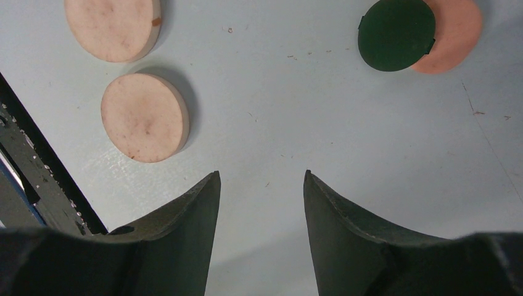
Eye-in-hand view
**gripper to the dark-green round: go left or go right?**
right

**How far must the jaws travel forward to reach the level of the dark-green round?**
10.3 centimetres

